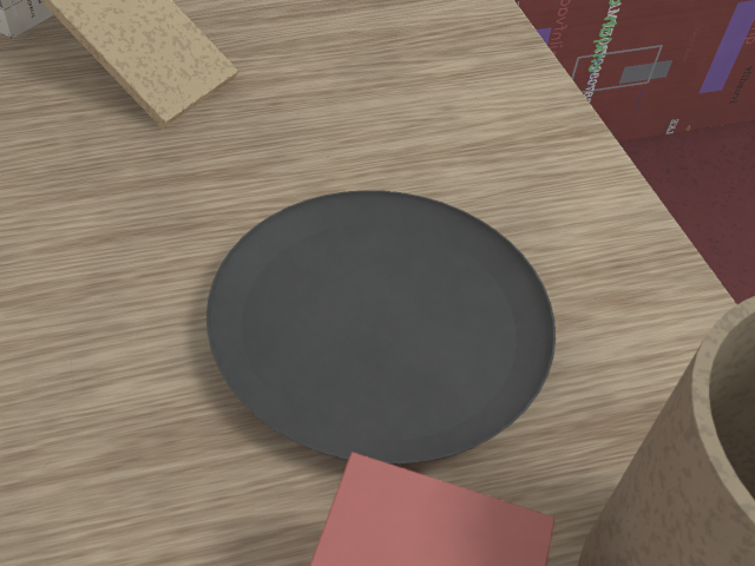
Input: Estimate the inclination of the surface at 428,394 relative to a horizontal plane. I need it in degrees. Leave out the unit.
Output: 0
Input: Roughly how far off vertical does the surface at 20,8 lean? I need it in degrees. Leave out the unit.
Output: 0
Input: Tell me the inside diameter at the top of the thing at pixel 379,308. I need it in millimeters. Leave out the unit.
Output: 156
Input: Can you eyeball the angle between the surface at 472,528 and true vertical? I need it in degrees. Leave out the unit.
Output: 90
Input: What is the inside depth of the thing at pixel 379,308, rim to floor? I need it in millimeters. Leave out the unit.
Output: 9
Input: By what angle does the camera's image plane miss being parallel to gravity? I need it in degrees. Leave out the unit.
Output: 49
